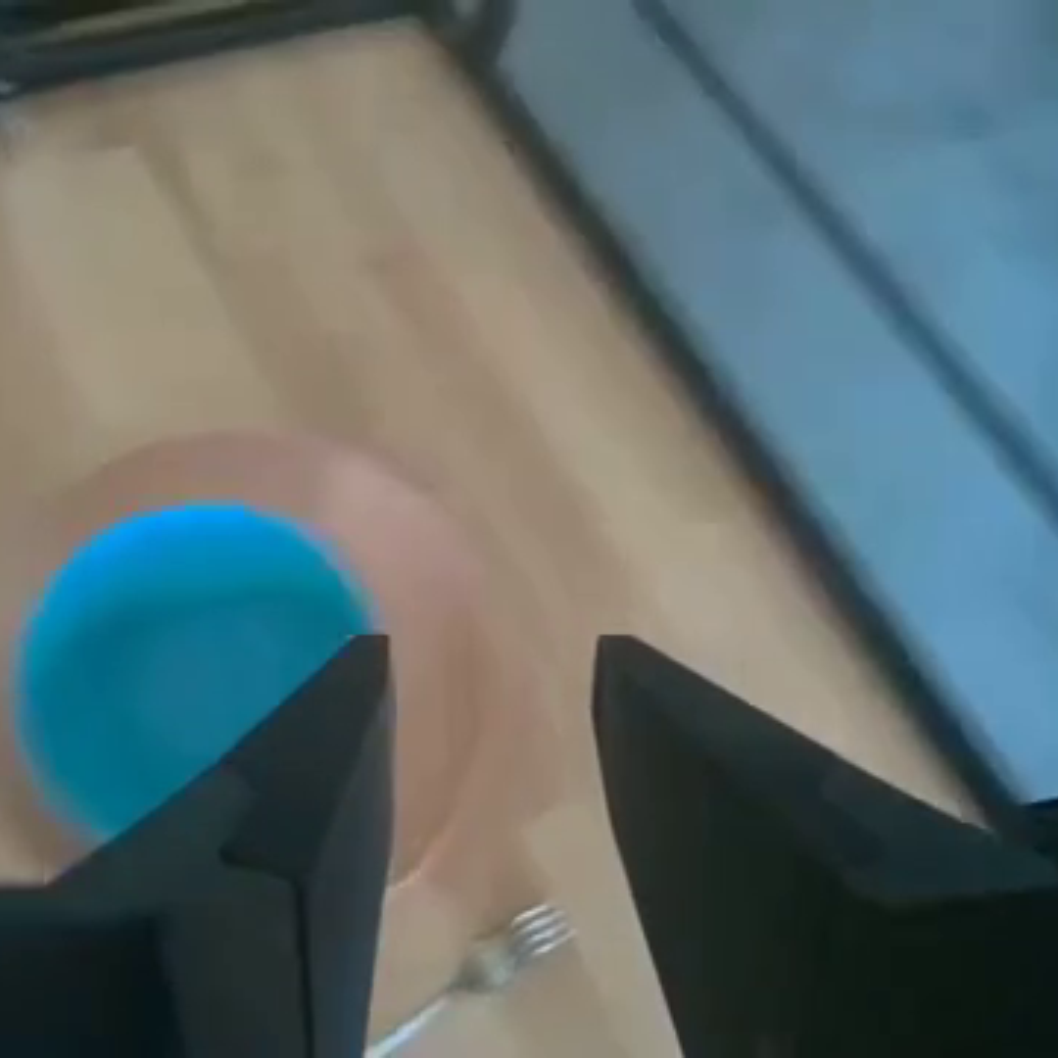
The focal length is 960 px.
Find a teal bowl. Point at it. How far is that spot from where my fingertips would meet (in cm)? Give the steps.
Where the fingertips would meet: pixel (510, 694), depth ≈ 10.9 cm
Teal bowl: pixel (201, 603), depth ≈ 46.3 cm
Ahead = object depth - fingertip depth = 46.3 - 10.9 = 35.4 cm
Right of the fingertips ≈ -11.5 cm
Down from the fingertips ≈ 1.7 cm
Total distance = √(ahead² + right² + down²) = √(35.4² + (-11.5)² + 1.7²) = 37.3 cm
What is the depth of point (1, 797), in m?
0.426
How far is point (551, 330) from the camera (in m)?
0.613
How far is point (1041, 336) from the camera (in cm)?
183.8
